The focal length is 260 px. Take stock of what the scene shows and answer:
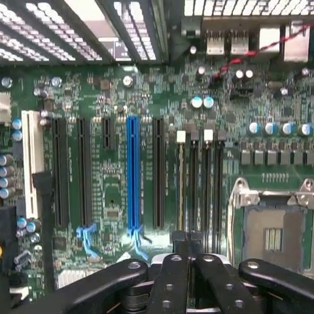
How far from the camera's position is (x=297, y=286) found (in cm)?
8.3

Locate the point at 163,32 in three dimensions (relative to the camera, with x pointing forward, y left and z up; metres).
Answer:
(0.154, -0.004, 0.075)

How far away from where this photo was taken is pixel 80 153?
211 millimetres

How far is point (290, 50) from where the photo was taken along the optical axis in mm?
170

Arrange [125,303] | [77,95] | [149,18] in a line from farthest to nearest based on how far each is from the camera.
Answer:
[77,95] → [149,18] → [125,303]

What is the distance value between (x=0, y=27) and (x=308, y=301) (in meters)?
0.19

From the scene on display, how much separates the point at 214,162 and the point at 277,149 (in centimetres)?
5.2

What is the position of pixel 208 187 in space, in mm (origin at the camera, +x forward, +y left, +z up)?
(209, -43, -25)

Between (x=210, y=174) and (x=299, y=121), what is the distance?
0.08m

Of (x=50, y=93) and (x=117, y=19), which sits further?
(x=50, y=93)

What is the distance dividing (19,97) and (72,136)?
5.5 cm

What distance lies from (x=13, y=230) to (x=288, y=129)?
0.784 ft

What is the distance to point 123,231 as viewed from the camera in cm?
22.2

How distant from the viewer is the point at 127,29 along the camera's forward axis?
0.14 m

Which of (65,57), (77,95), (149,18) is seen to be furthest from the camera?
(77,95)

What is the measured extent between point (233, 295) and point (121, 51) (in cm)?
16.3

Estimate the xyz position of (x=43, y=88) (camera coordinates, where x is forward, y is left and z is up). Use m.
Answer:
(0.219, 0.093, 0.056)

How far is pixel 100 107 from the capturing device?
21.5 cm

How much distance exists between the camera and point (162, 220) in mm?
212

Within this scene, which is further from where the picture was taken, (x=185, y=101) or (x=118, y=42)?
(x=185, y=101)

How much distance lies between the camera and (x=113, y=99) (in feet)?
0.70

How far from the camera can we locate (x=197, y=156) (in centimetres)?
20.7

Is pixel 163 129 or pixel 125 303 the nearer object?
pixel 125 303
